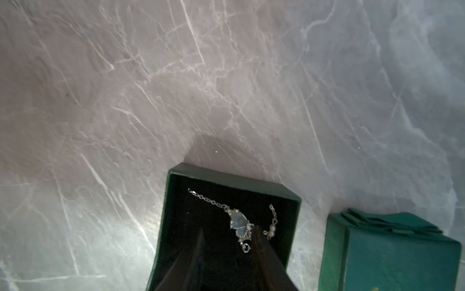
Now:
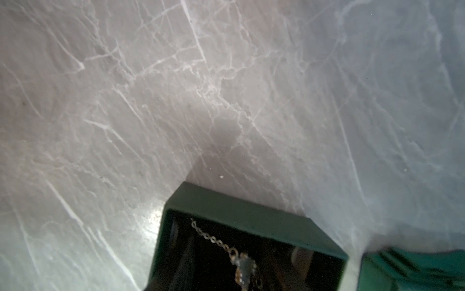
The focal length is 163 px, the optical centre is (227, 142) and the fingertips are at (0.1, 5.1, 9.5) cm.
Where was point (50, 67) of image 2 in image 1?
[88, 68]
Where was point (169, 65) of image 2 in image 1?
[177, 66]
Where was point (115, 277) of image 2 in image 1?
[131, 232]
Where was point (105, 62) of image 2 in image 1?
[130, 64]
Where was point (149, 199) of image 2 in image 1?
[160, 169]
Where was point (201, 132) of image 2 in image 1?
[201, 117]
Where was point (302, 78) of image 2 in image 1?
[277, 77]
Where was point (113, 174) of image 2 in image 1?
[133, 149]
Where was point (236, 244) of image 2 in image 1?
[227, 202]
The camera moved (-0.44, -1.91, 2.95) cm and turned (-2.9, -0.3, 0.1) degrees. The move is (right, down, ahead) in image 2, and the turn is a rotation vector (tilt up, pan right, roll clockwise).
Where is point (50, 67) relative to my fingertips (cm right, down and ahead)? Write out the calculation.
In image 1: (88, 68)
Lens distortion: small
With the camera's turn undone = (88, 68) rotated by (2.9, 0.3, -0.1) degrees = (86, 58)
Parallax in x = 86 − 50 = 36 px
Pixels from centre = 86 − 227 = -141 px
Depth = (focal length × move right − pixels from centre × move ahead) ÷ parallax = (163 × (-0.44) − (-141) × 2.95) ÷ 36 = (-71.72 − (-415.95)) ÷ 36 = 344.23 ÷ 36 = 9.6 cm
Right of the camera ≈ -10.5 cm
Down from the camera ≈ -4.1 cm
From the fingertips = (right, down, depth) − fingertips = (-10.5, -4.1, 9.6) − (0.1, 5.1, 9.5) = (-10.6, -9.2, 0.1) cm
Would closing now pinch that exact spot? no
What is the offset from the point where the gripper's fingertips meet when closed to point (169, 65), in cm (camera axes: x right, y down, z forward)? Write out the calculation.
In image 1: (177, 66)
Lens distortion: small
With the camera's turn undone = (177, 66) rotated by (2.9, 0.3, -0.1) degrees = (177, 56)
Parallax in y = 56 − 65 = -9 px, too small to triangulate
Depth ≈ 9.5 cm
Right of the camera ≈ -3.4 cm
Down from the camera ≈ -4.2 cm
From the fingertips = (right, down, depth) − fingertips = (-3.4, -4.2, 9.5) − (0.1, 5.1, 9.5) = (-3.5, -9.3, 0.0) cm
Would closing now pinch that exact spot? no
